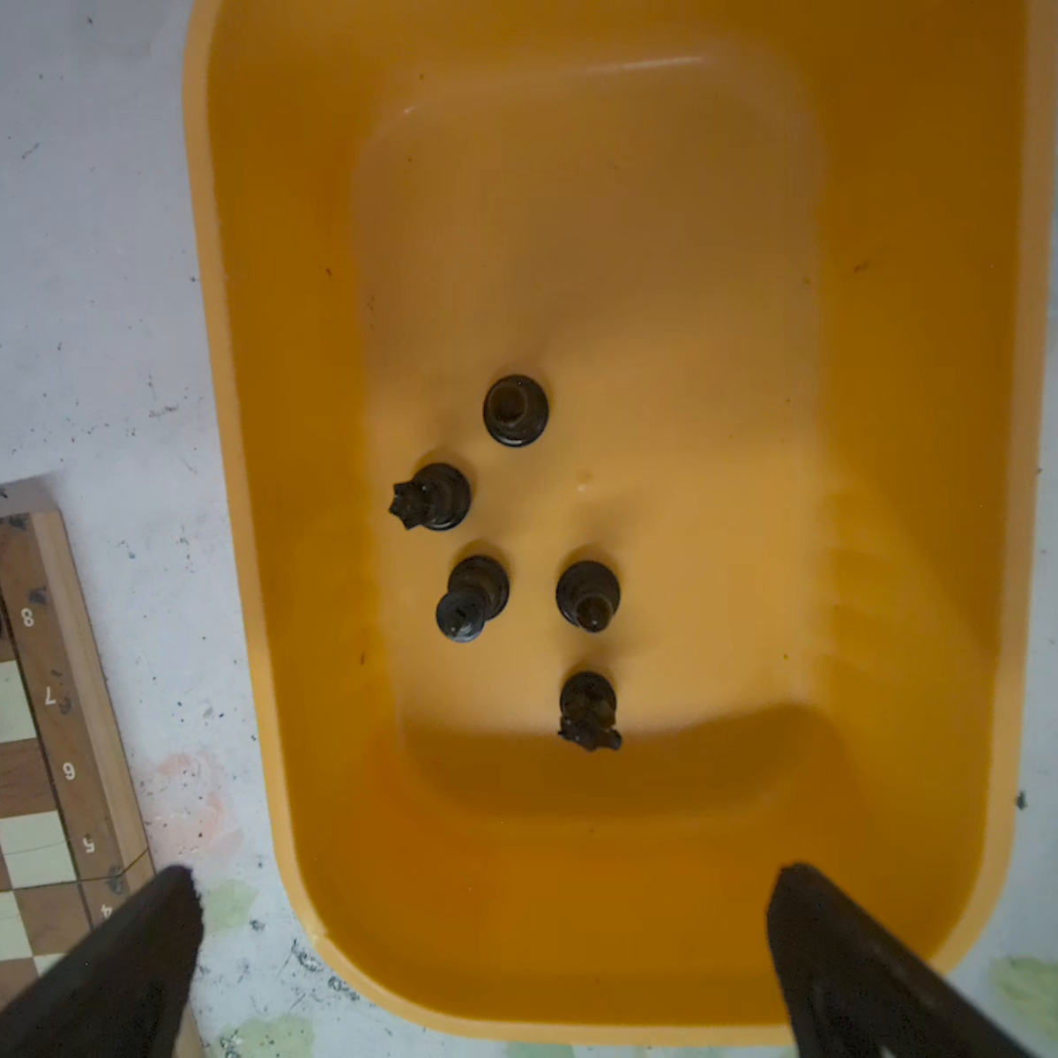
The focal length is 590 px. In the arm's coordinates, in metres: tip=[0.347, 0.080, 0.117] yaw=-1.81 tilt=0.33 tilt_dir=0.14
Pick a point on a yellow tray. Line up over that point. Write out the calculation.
Yellow tray: at (242, 459)
Going straight down, the gripper lands at: (519, 670)
Error right in the picture ~ -0.058 m
Error up in the picture ~ 0.064 m
Picture right, in the arm's axes = (cos(yaw), sin(yaw)) = (cos(-1.81), sin(-1.81)) = (-0.237, -0.972)
Picture up, in the arm's axes = (-sin(yaw), cos(yaw)) = (0.972, -0.237)
Move = error right * picture right + error up * picture up = -0.058 * (-0.237, -0.972) + 0.064 * (0.972, -0.237) = (0.076, 0.041) m
Target = tip + move = (0.347, 0.080) + (0.076, 0.041) = (0.423, 0.121) m
Distance to move = sqrt(0.076**2 + 0.041**2) = 0.086 m
Already lined up (within 0.02 m)? 0.086 >= 0.02, so no
